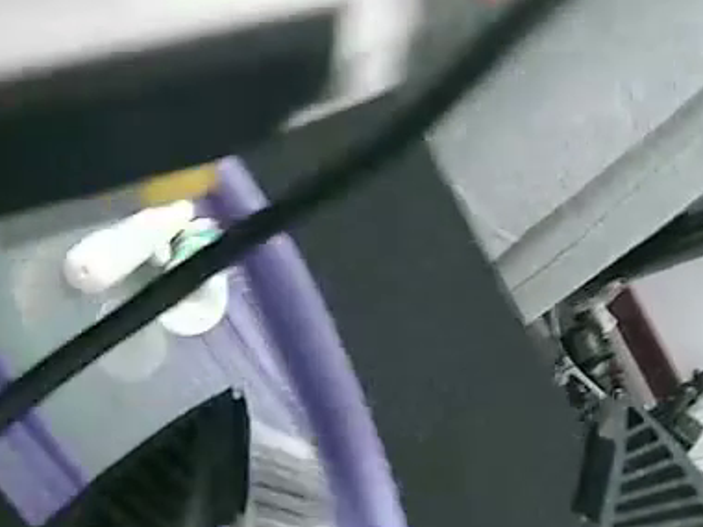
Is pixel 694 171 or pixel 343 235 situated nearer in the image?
pixel 343 235

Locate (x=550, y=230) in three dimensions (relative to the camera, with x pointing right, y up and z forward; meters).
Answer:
(0.147, 0.024, 0.627)

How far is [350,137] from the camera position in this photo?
16.14 inches

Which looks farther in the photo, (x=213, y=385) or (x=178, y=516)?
(x=213, y=385)

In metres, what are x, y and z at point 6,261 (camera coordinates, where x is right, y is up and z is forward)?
(-0.112, 0.001, 0.273)

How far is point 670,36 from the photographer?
0.494 meters

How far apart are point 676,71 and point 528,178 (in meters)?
0.123

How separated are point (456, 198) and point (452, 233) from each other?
0.076 ft

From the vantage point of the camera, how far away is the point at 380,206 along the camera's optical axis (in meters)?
0.400

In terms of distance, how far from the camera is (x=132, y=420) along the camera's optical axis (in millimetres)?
279

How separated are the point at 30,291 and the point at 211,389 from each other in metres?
0.071

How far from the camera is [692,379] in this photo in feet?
5.817

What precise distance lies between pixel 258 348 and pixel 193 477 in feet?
0.706

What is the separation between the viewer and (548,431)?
41.3cm

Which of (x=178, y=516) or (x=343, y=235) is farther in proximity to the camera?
(x=343, y=235)

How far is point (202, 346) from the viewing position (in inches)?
12.02

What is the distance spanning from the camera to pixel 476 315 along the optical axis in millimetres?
412

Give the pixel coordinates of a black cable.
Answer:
[311, 198]
